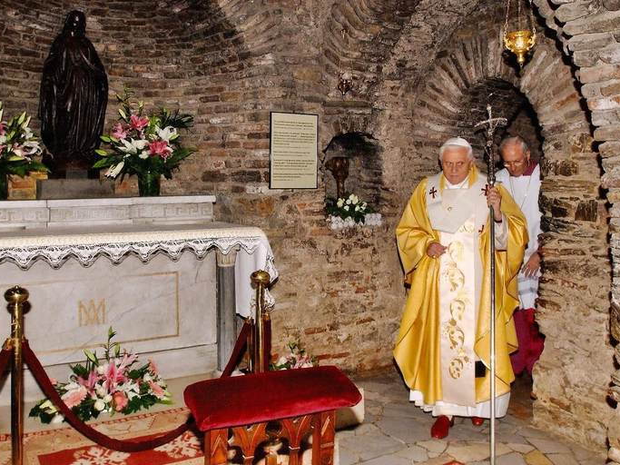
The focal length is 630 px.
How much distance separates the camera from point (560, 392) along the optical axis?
5258 millimetres

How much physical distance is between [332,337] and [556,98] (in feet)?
10.5

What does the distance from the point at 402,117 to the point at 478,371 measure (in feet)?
9.89

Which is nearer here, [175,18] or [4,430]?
[4,430]

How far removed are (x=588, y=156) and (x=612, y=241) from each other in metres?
0.99

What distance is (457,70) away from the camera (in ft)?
21.6

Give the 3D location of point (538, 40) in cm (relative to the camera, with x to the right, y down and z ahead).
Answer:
(198, -166, 544)

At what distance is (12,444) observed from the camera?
12.1 ft

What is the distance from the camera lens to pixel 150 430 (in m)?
4.89

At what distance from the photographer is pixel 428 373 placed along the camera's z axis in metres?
5.32

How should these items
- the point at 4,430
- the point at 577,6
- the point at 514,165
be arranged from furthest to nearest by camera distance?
the point at 514,165
the point at 4,430
the point at 577,6

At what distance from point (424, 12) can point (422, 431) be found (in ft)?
13.1

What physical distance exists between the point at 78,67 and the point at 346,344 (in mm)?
3856

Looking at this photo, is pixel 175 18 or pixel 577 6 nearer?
pixel 577 6

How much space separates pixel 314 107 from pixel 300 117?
23cm

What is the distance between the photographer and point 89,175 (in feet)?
19.4

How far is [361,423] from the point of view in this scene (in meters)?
5.42

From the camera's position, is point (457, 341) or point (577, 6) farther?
point (457, 341)

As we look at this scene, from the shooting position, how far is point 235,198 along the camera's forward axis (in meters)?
6.33

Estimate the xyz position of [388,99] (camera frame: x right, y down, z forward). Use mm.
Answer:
(848, -1445, 6841)

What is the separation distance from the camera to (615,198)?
13.8ft

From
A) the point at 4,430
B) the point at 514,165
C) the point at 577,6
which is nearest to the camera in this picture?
the point at 577,6

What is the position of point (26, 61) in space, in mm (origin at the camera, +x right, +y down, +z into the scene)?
(-2891, -1747, 6440)
